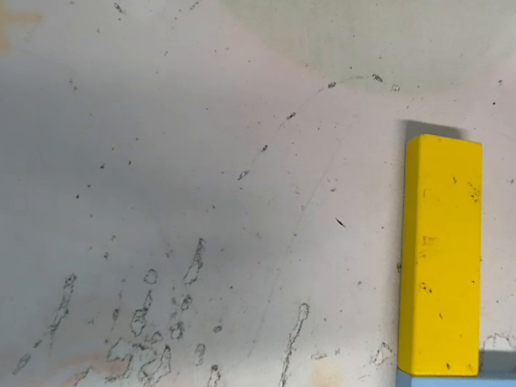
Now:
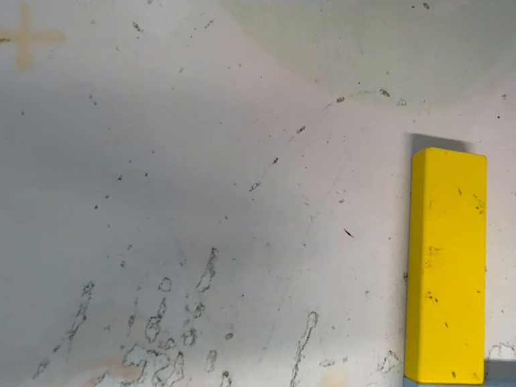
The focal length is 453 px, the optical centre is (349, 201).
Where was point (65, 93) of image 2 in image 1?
[43, 78]
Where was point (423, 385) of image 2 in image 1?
[417, 378]
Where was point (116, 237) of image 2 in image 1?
[99, 227]
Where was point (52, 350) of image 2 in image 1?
[33, 345]
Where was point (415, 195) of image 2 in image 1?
[409, 183]
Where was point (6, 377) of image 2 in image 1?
out of view
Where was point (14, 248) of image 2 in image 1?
out of view
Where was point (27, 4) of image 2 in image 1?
out of view
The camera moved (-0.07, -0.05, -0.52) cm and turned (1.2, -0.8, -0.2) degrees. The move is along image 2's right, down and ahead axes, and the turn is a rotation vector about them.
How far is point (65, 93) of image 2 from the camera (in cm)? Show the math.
Match in image 1: (43, 78)
Lens distortion: small, but non-square pixels can throw off triangulation
Depth by eye ≈ 17.0 cm
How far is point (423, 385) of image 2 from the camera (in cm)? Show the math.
Match in image 1: (417, 378)
Lens distortion: small, but non-square pixels can throw off triangulation
Depth by eye ≈ 17.7 cm
